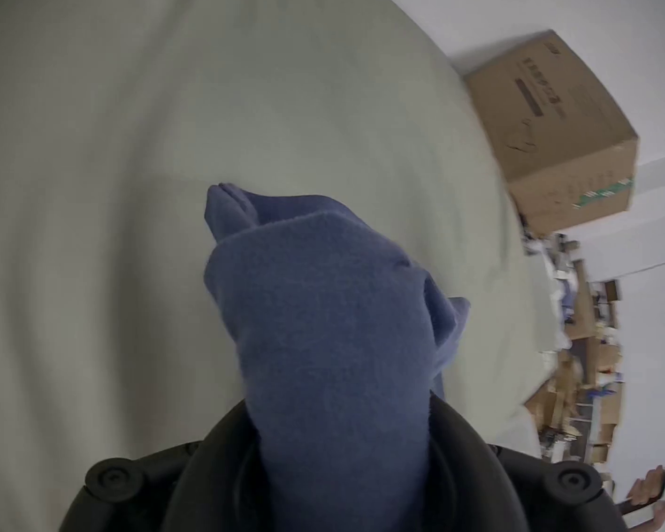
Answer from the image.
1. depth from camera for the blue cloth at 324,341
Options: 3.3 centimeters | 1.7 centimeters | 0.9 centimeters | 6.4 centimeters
6.4 centimeters
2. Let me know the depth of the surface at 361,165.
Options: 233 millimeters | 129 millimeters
233 millimeters
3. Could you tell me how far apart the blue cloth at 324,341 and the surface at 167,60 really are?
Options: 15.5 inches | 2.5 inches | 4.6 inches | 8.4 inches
8.4 inches
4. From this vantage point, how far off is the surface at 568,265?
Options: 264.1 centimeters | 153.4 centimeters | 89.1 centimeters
89.1 centimeters
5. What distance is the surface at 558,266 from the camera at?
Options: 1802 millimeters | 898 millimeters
898 millimeters
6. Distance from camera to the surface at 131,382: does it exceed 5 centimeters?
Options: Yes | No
Yes
